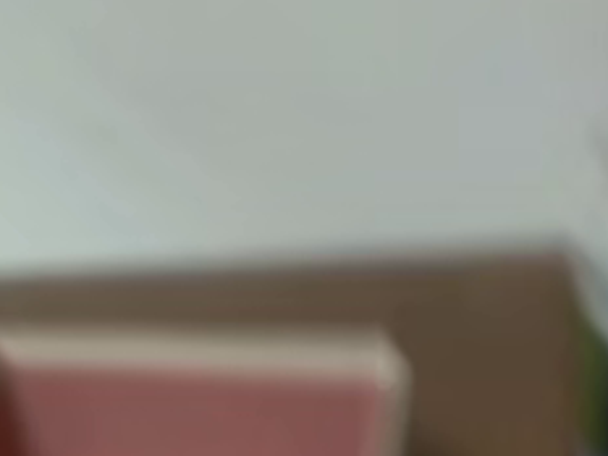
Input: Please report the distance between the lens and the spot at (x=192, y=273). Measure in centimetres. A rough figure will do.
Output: 67 cm.
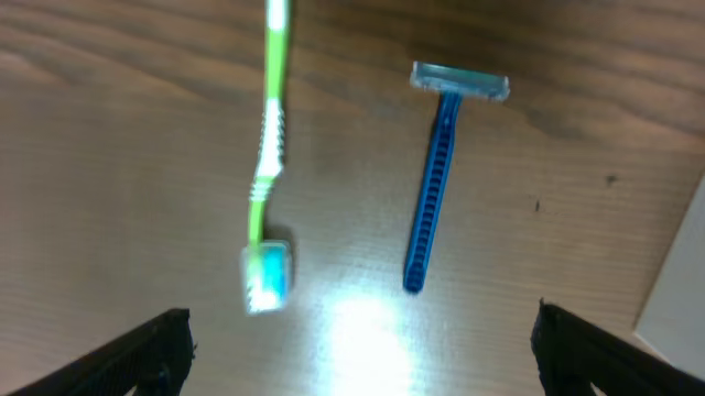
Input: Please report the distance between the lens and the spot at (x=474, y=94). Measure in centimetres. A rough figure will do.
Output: 16 cm.
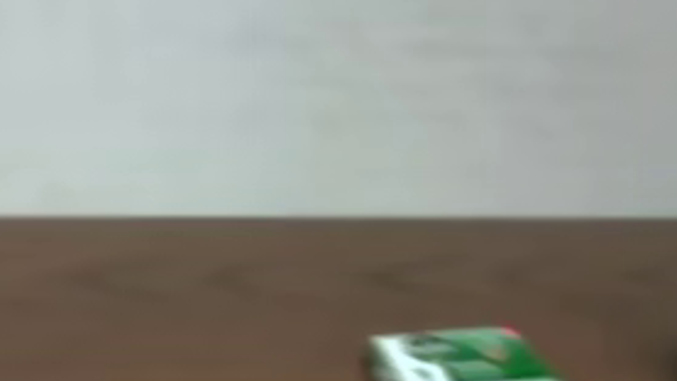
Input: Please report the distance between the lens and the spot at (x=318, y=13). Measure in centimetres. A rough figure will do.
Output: 58 cm.
